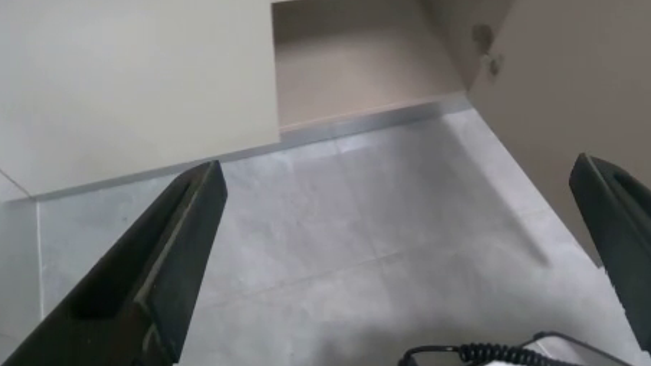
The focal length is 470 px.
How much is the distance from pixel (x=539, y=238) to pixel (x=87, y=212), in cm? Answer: 83 cm
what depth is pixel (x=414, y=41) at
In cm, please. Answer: 92 cm
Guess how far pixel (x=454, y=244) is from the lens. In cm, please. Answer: 86 cm
